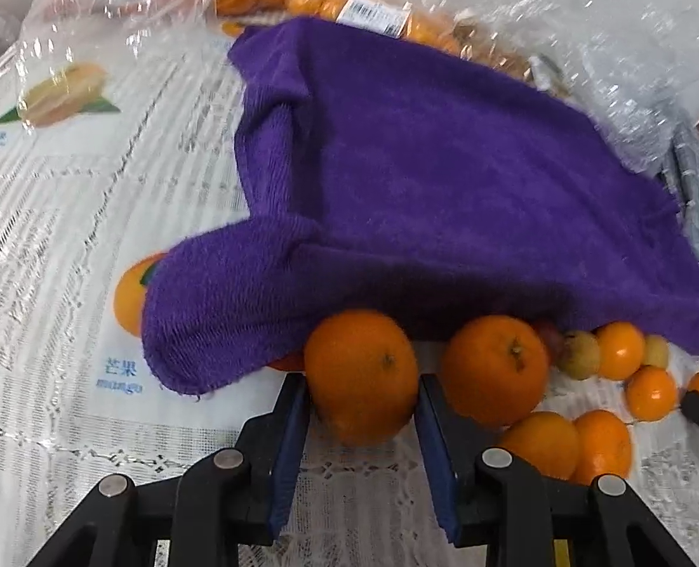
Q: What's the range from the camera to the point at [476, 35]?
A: 31.3 centimetres
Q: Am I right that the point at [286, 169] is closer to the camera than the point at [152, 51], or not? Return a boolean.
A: true
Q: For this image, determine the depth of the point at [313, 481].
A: 11.6 centimetres
